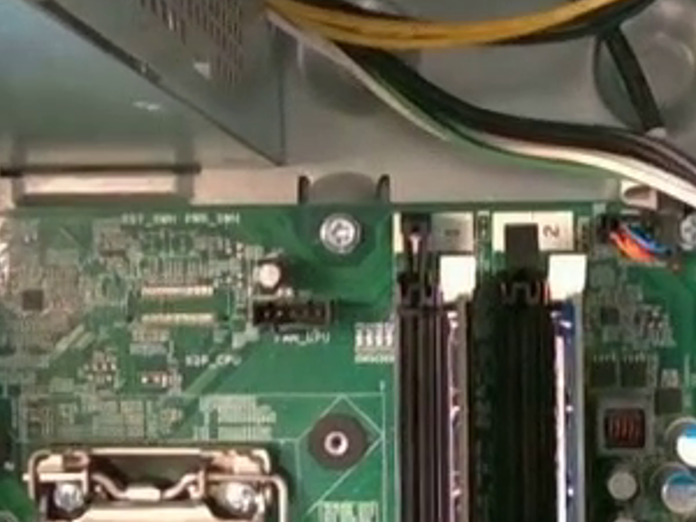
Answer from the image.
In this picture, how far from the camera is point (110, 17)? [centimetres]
9.5 cm

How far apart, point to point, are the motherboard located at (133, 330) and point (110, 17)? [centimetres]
10.8 cm

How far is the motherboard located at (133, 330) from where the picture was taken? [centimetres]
19.4 cm

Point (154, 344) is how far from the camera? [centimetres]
19.4 cm

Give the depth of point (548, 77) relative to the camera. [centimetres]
19.4 cm

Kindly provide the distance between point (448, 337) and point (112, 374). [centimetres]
7.2 cm

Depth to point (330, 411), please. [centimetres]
19.0 cm

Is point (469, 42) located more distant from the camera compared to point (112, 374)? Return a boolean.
false

